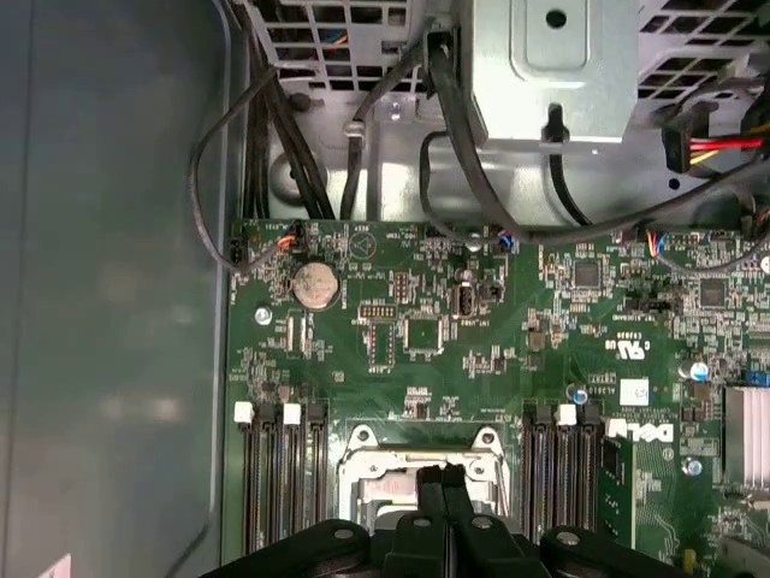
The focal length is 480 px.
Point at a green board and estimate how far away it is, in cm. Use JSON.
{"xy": [439, 340], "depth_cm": 21.5}
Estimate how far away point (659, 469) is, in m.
0.21
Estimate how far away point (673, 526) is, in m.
0.21
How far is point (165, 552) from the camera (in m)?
0.16
